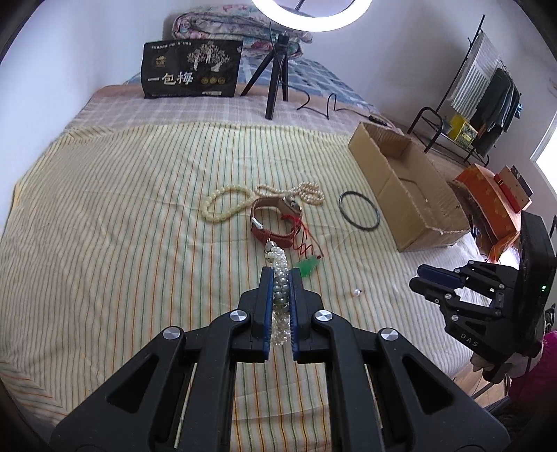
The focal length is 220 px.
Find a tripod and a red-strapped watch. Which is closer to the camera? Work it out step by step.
Tripod: at (281, 46), depth ≈ 34.6 cm
Red-strapped watch: at (287, 204), depth ≈ 24.5 cm
Depths: 24.5 < 34.6
Closer: red-strapped watch
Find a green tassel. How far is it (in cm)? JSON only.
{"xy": [306, 266], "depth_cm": 22.4}
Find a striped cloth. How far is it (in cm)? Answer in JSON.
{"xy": [111, 256], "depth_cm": 17.1}
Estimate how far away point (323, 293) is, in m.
0.21
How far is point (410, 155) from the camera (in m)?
0.42
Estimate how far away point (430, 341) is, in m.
0.20
